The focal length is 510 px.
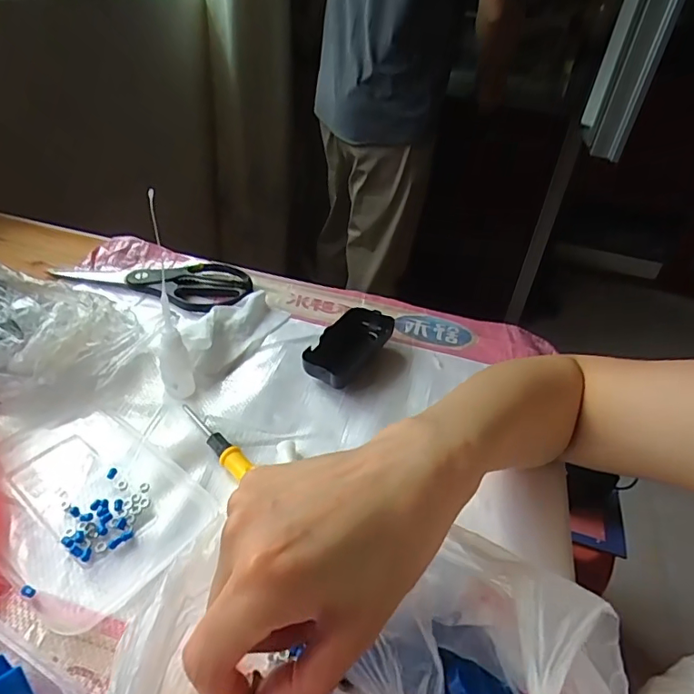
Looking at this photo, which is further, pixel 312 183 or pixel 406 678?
pixel 312 183

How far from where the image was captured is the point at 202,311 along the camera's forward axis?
0.54 meters

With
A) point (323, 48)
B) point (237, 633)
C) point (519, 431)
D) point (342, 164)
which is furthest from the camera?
point (342, 164)

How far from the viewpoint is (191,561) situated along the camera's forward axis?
0.23 meters

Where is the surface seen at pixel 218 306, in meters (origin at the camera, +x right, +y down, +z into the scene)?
(-0.134, -0.042, 0.531)

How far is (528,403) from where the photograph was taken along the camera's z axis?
320 millimetres

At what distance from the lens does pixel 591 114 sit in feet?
4.41

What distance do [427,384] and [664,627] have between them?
140.3 cm

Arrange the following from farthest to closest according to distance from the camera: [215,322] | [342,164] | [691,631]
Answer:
[691,631] > [342,164] > [215,322]

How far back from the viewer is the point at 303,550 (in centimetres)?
18.0

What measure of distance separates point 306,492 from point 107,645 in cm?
18.0

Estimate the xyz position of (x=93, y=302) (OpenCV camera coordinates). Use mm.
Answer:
(-225, -40, 452)

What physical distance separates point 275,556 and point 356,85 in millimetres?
1064

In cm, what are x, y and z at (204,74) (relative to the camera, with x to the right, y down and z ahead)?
(-34.7, -66.4, 124.2)

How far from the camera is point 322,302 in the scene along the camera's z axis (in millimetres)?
581

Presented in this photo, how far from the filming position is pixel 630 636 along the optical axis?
1.37 m

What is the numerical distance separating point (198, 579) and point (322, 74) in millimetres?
1021

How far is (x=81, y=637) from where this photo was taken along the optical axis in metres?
0.29

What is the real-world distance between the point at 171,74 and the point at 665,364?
1.25 m

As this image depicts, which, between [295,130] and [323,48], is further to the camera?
[295,130]

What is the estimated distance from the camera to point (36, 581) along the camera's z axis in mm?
308

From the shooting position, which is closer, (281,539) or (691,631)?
(281,539)

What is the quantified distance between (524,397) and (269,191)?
1.23m
